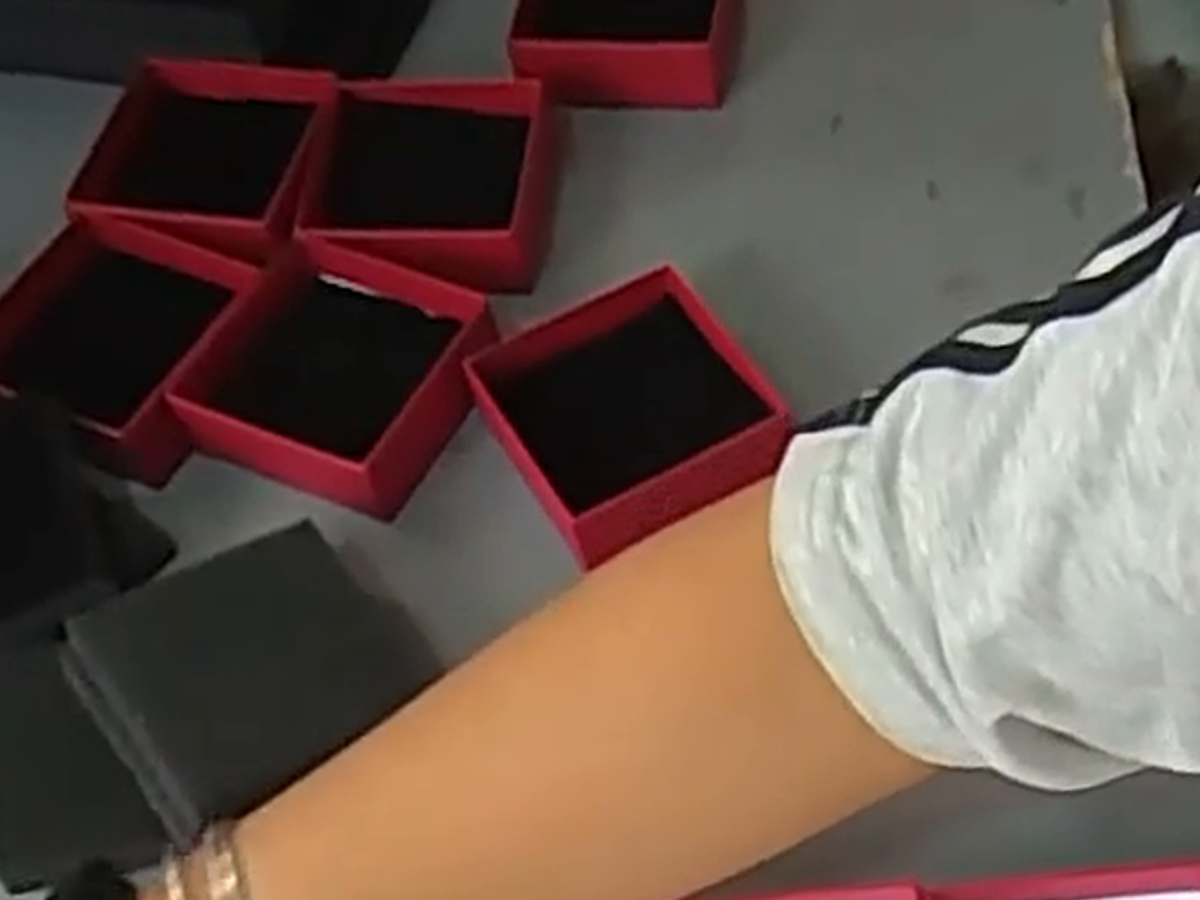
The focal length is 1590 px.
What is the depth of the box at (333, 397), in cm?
60.0
